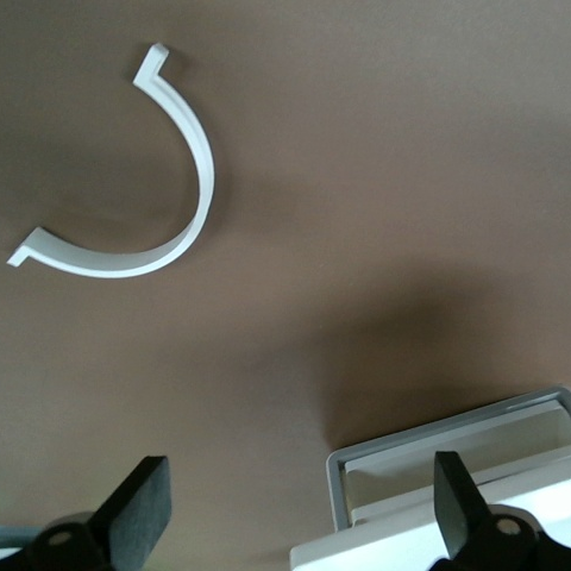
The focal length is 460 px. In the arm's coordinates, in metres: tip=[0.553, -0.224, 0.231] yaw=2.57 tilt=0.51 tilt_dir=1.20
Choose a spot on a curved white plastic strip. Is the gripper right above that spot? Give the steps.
Curved white plastic strip: at (205, 179)
Where the gripper would land: (284, 203)
Offset right in the image ≈ -0.054 m
Offset up in the image ≈ 0.028 m
Image right, in the arm's axes = (cos(yaw), sin(yaw)) = (cos(2.57), sin(2.57)) = (-0.841, 0.541)
Image up, in the arm's axes = (-sin(yaw), cos(yaw)) = (-0.541, -0.841)
Move = offset right * image right + offset up * image up = -0.054 * (-0.841, 0.541) + 0.028 * (-0.541, -0.841) = (0.030, -0.053) m
New position = tip + move = (0.553, -0.224) + (0.030, -0.053) = (0.583, -0.277) m
Length of the move = sqrt(0.030^2 + (-0.053)^2) = 0.061 m
Lined up (within 0.02 m)? 0.061 >= 0.02, so no
